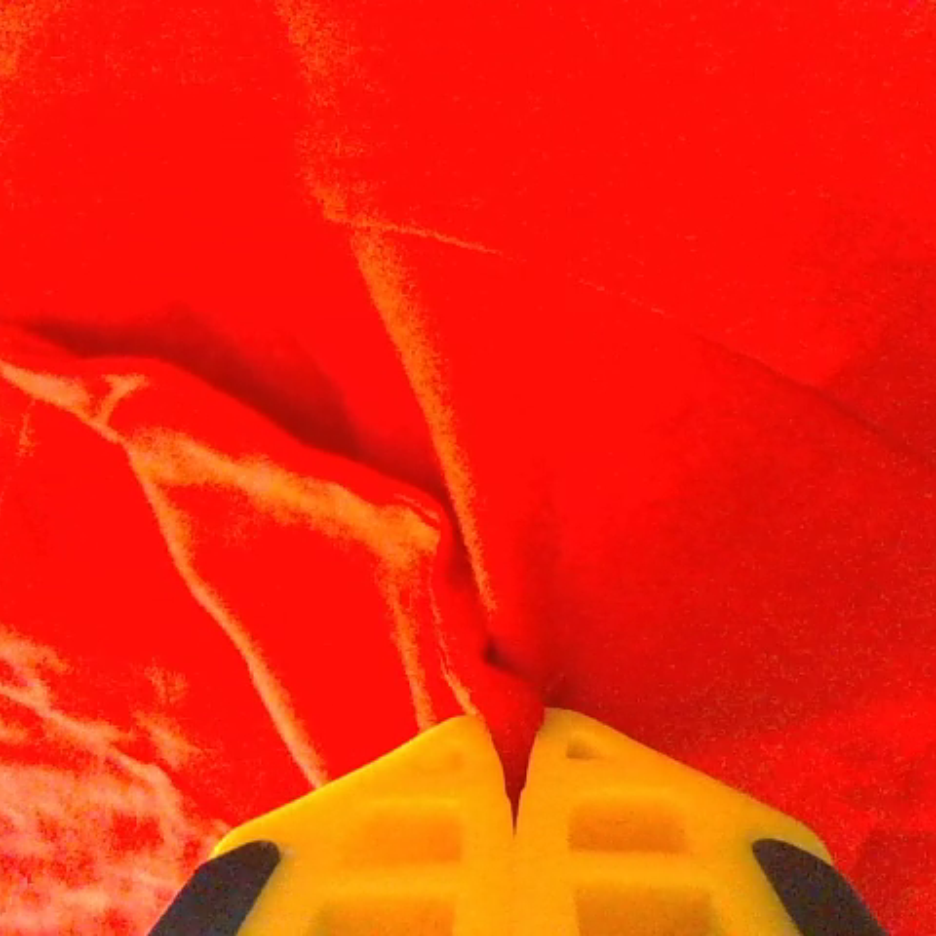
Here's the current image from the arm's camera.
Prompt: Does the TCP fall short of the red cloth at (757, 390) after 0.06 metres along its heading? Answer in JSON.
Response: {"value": false}

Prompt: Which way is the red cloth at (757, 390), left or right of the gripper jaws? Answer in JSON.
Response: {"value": "right"}

